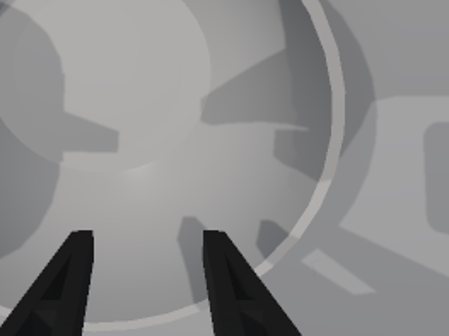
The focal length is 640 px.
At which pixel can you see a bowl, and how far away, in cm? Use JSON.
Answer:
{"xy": [81, 85], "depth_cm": 18.4}

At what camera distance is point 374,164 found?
0.688 feet

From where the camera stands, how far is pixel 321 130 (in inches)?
6.29

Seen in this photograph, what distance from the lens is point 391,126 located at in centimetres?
20.3

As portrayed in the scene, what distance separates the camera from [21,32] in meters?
0.174

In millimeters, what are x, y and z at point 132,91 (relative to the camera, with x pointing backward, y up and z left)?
(-186, 23, 27)

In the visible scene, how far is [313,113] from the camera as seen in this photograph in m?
0.162

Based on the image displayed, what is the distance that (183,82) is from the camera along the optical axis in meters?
0.186

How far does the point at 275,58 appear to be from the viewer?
0.167 m

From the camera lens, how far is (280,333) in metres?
0.104
